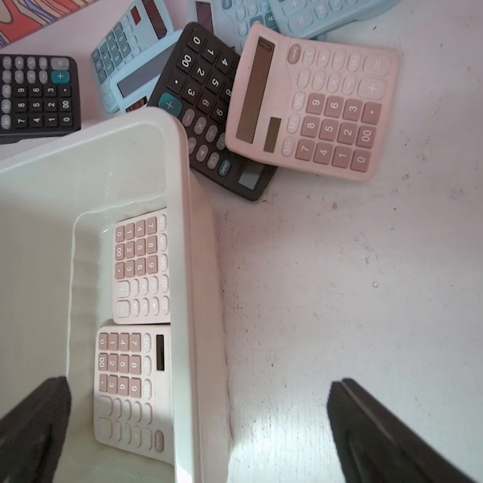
Given the black calculator at x=9, y=98, is the blue calculator at x=307, y=19 left or right of it in the image?
Answer:
right
Which way should the gripper move sideways to line up with the pink calculator at x=312, y=96, left or right?
Answer:
right
Moving the blue calculator at x=307, y=19 toward the black calculator at x=9, y=98: up or down, as seen in the picture?
Answer:
down
Answer up or down. In the frame, which way is the blue calculator at x=307, y=19 from the pink calculator at x=312, y=96?
Answer:
up
